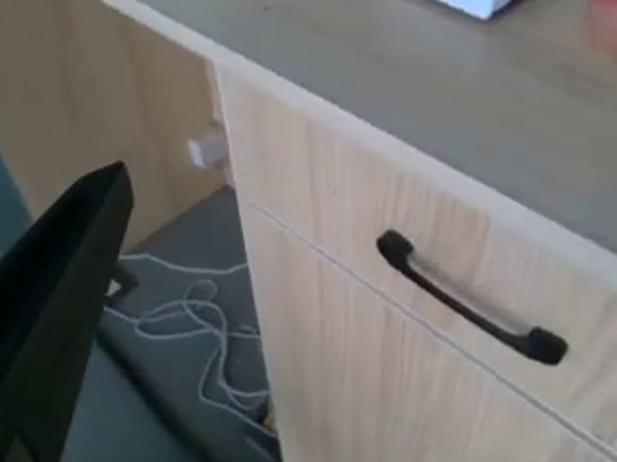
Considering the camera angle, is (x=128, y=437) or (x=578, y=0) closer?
(x=578, y=0)

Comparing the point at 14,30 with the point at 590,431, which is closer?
the point at 590,431

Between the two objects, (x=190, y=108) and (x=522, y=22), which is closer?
(x=522, y=22)

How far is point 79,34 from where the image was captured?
3.904 feet

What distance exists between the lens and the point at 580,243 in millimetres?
312

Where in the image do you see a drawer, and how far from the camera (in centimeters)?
(379, 367), 57.2 centimeters

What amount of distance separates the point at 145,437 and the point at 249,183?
909 millimetres

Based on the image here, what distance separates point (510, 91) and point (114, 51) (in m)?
1.028

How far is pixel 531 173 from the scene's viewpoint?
13.51 inches

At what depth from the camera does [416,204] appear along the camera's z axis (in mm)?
379

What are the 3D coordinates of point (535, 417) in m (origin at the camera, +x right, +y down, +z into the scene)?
(0.152, 0.124, 0.427)

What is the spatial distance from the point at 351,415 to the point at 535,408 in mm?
321

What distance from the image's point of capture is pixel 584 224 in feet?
1.039

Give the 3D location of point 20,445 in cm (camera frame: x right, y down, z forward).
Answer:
(-3.5, 2.6, 8.0)

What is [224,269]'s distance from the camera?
149.5 centimetres

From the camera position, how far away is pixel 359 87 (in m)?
0.405

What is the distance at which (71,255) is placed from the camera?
96 mm

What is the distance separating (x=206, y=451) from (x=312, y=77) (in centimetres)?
99.7
